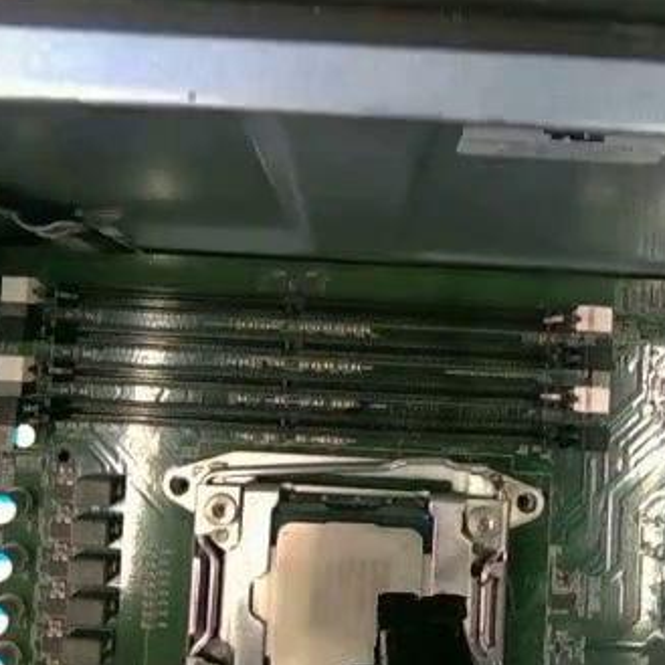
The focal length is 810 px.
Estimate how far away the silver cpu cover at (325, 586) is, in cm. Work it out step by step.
True size ~ 8.2 cm
Edge pixels: (193, 581), (504, 593)
Size in pixels = sqrt((504 - 193)**2 + (593 - 581)**2) = 311 px
Distance from the camera = focal length * true size / size in pixels = 810 * 8.2 / 311 = 21.4 cm
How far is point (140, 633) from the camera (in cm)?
21.4
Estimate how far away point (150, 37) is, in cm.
7.2
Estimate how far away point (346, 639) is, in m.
0.207
